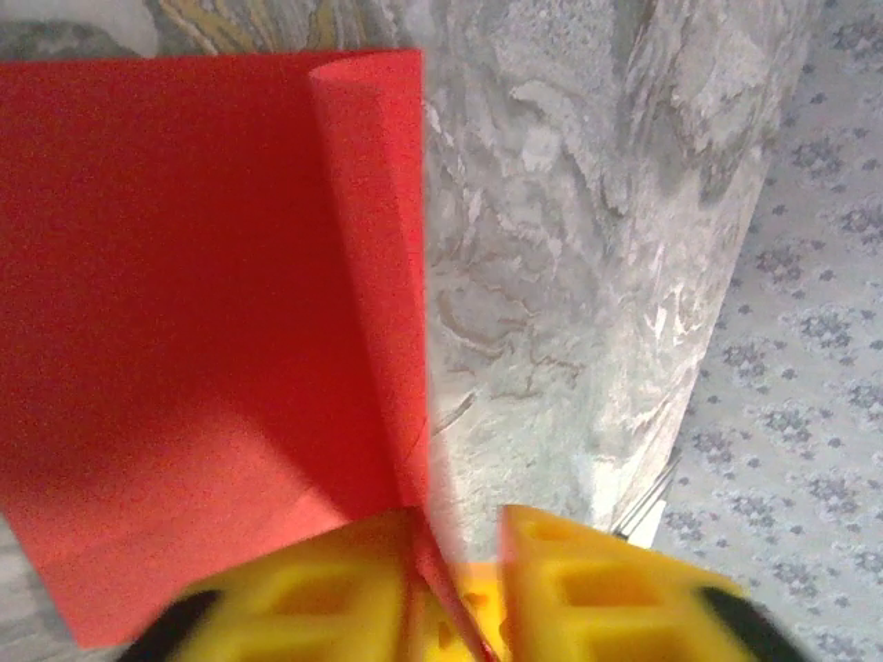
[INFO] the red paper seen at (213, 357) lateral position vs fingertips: left by 5 cm
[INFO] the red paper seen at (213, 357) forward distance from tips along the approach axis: 2 cm
